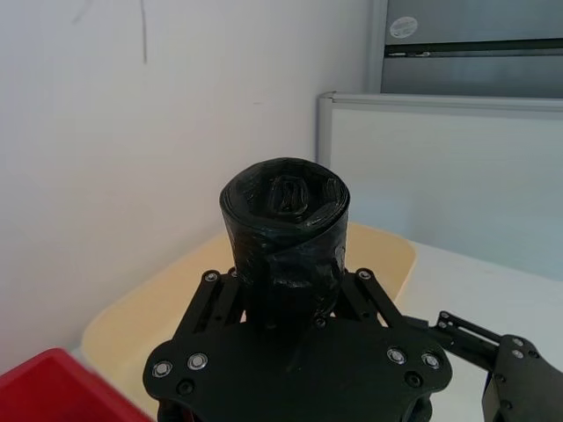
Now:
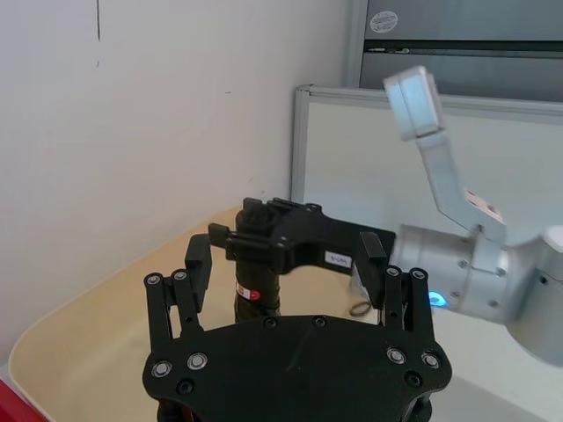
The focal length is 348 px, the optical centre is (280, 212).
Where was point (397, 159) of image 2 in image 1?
[420, 161]
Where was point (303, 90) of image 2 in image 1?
[327, 98]
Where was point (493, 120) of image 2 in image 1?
[514, 119]
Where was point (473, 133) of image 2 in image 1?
[495, 133]
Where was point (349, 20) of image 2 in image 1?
[369, 27]
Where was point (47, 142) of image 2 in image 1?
[105, 157]
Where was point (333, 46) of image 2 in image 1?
[354, 53]
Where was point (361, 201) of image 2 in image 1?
[385, 202]
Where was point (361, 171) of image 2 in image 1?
[385, 173]
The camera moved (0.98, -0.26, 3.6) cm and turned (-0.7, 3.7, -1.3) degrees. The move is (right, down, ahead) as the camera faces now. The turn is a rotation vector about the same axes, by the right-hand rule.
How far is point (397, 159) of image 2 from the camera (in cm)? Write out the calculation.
Same point in image 1: (420, 161)
Lens distortion: small
Corrected for the turn = (420, 161) rotated by (0.7, -3.7, 1.3) degrees = (396, 161)
Disparity in y = 161 - 159 = 2 px, too small to triangulate
Estimated depth ≈ 68.5 cm
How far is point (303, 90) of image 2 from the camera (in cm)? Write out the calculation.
Same point in image 1: (327, 98)
Lens distortion: small
Corrected for the turn = (327, 98) rotated by (0.7, -3.7, 1.3) degrees = (307, 95)
Disparity in y = 95 - 90 = 5 px, too small to triangulate
Estimated depth ≈ 72.3 cm
